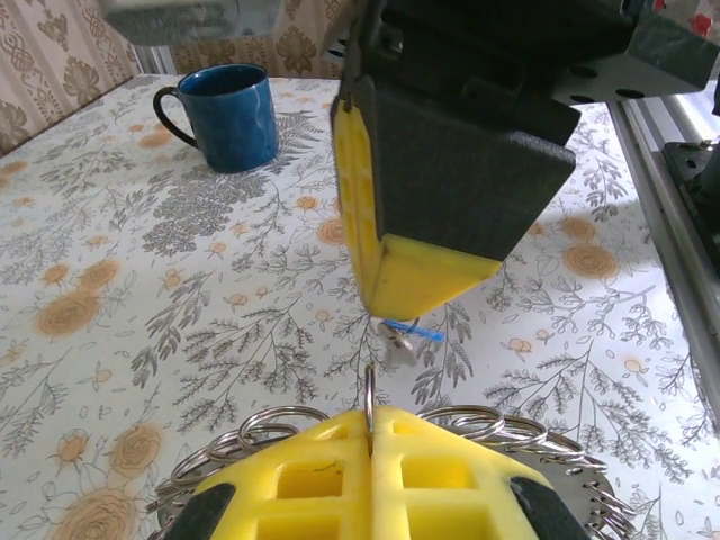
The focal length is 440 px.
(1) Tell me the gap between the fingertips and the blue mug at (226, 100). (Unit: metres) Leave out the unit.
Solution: 0.385
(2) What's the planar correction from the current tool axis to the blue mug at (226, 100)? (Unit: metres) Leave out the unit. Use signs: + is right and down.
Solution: (-0.130, -0.037)
